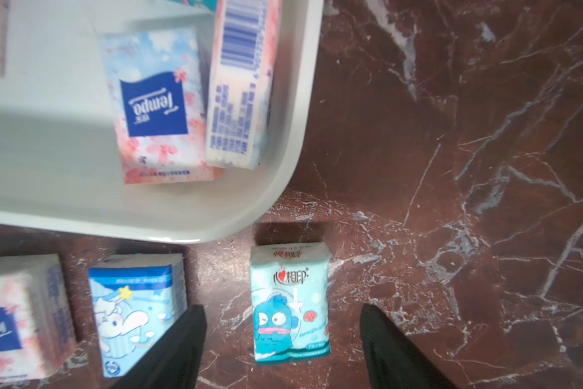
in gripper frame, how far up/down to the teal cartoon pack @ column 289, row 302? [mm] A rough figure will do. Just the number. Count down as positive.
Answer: 35
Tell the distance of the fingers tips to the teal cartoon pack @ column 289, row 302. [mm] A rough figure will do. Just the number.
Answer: 48
